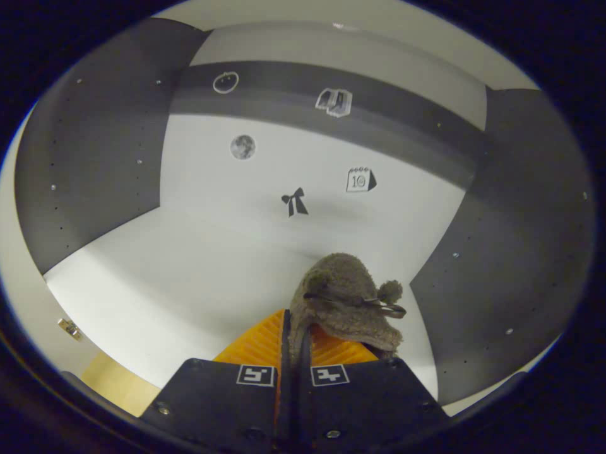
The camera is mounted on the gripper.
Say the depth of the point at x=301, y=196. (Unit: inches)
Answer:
11
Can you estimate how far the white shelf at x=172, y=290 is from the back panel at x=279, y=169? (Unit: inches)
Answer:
9
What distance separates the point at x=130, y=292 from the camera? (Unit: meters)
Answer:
0.15
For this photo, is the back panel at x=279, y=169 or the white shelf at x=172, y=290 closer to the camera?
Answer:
white shelf
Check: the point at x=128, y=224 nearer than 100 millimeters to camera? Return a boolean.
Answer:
False
